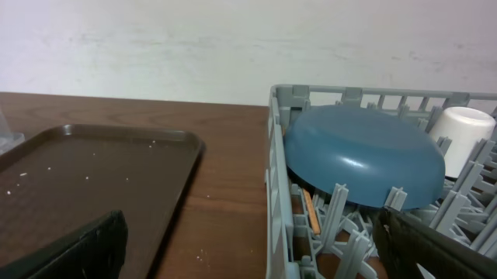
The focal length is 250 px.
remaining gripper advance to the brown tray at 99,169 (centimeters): 25.7
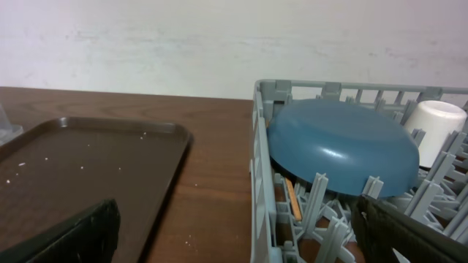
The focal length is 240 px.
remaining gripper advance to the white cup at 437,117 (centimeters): 23.5
